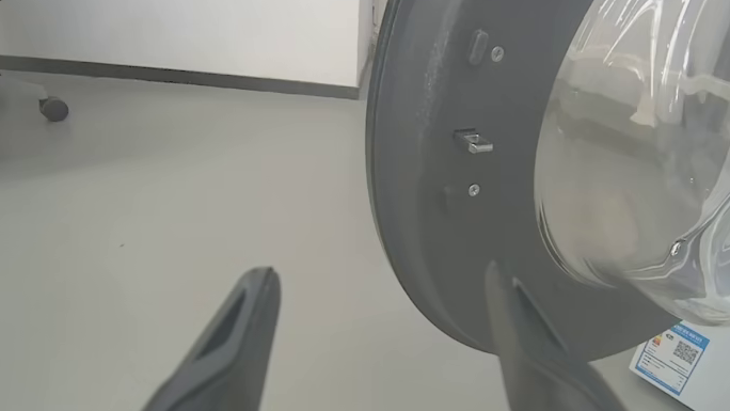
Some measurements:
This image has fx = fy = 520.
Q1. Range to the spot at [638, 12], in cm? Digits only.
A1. 26.2

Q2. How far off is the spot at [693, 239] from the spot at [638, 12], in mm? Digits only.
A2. 143

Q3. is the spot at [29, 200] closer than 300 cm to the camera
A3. yes

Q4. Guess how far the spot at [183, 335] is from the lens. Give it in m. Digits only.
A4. 0.795

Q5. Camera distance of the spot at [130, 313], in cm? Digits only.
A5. 83.7

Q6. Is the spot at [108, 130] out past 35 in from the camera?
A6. yes

